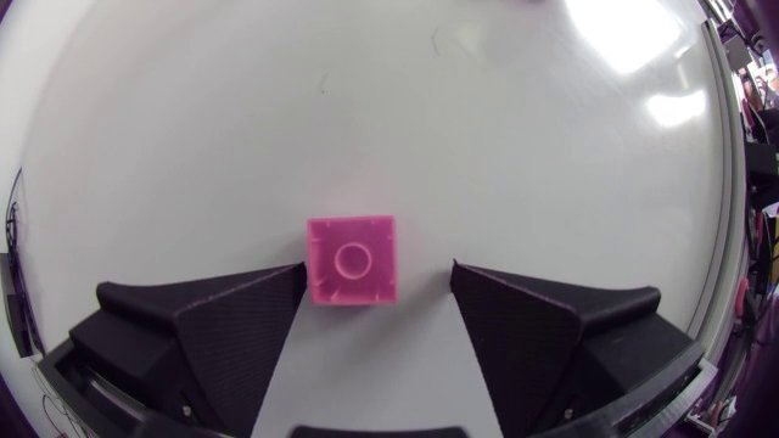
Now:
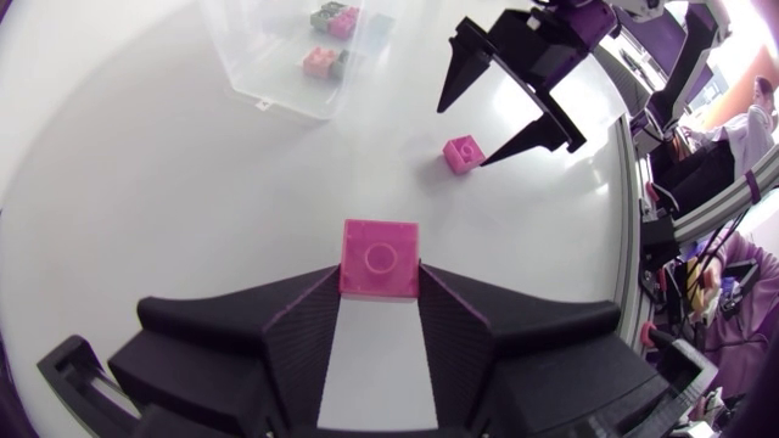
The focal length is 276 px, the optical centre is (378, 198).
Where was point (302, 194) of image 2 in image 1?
[298, 18]
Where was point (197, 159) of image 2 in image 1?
[179, 20]
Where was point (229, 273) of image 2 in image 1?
[189, 137]
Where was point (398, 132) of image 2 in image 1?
out of view
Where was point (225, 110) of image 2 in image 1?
out of view
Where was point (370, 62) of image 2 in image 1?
out of view
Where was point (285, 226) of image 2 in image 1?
[268, 61]
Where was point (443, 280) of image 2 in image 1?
on the gripper
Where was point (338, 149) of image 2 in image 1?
out of view
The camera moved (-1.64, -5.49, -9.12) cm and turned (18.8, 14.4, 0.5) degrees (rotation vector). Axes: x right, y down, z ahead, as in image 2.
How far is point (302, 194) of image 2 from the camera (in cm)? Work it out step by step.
Match in image 1: (298, 18)
Lens distortion: too large to triangulate
Estimated depth ≈ 23.4 cm
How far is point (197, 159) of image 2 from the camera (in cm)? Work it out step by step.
Match in image 1: (179, 20)
Lens distortion: too large to triangulate
Estimated depth ≈ 22.6 cm
